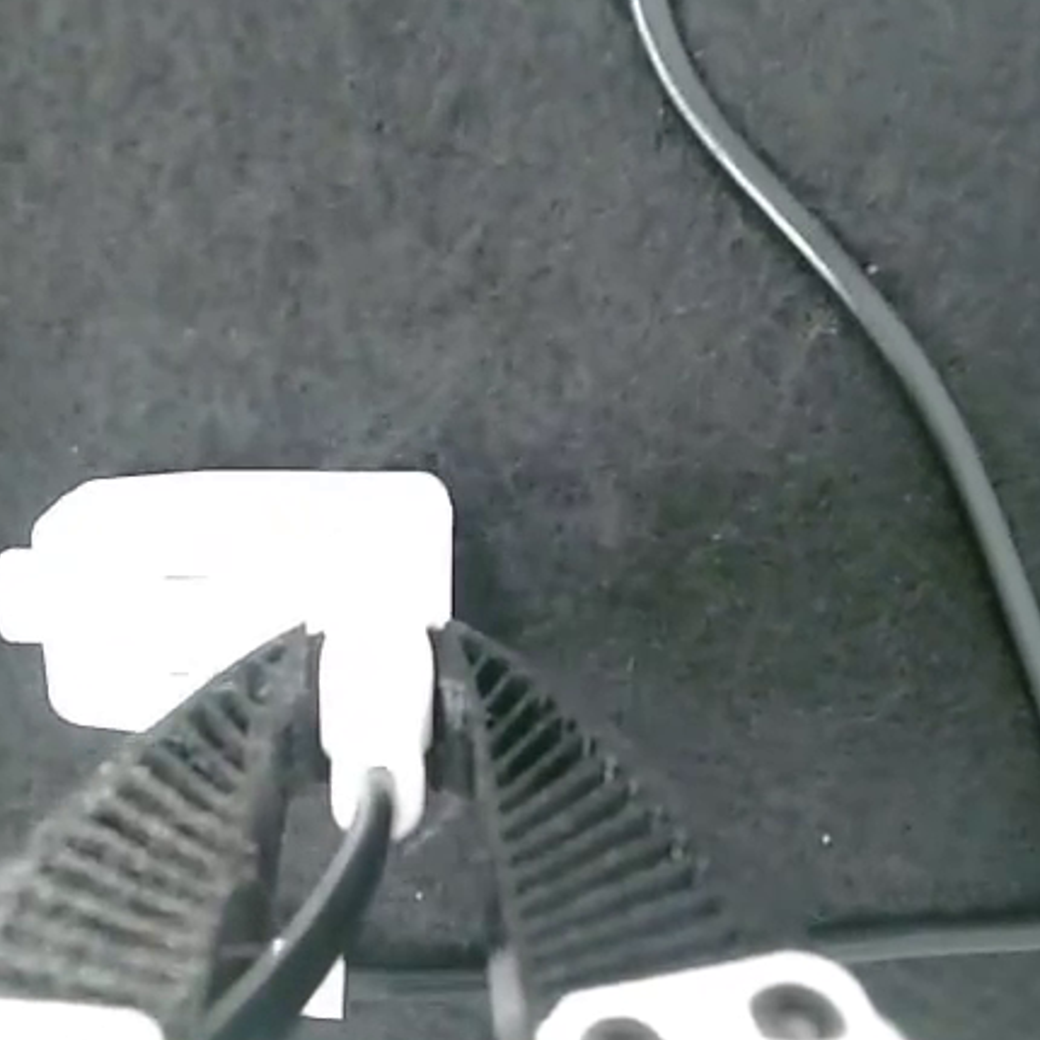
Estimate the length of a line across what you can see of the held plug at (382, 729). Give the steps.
Real size ~ 1.2 cm
Opposite edges: (320, 729), (429, 729)
Size in the image = 429 - 320 = 109 px
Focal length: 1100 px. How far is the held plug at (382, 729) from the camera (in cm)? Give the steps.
Depth = focal length * real size / size in the image = 1100 * 1.2 / 109 = 12.1 cm
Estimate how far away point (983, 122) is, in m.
0.129
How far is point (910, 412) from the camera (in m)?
0.136
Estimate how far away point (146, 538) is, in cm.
13.4
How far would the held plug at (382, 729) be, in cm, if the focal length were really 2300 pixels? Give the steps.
Depth = focal length * real size / size in the image = 2300 * 1.2 / 109 = 25.3 cm
